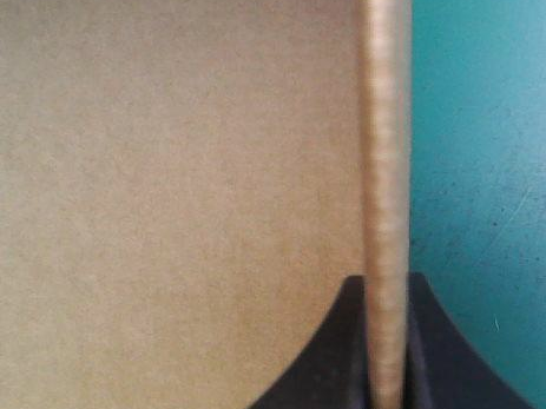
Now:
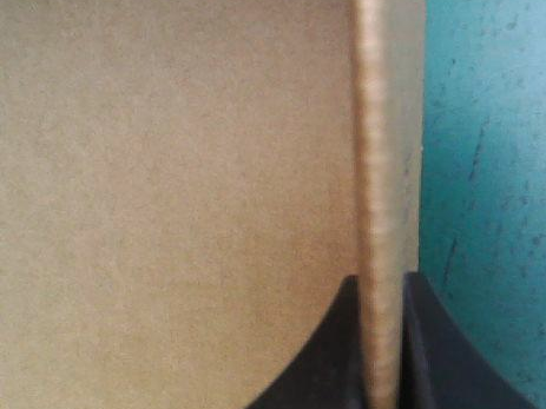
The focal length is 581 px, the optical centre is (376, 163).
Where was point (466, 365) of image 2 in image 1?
on the gripper
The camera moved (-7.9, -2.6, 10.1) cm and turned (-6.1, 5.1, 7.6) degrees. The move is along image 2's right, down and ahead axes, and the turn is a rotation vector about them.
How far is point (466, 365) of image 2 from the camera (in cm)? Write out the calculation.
Same point in image 1: it moves with the camera, so can't triangulate
Estimated depth: about 8.4 cm
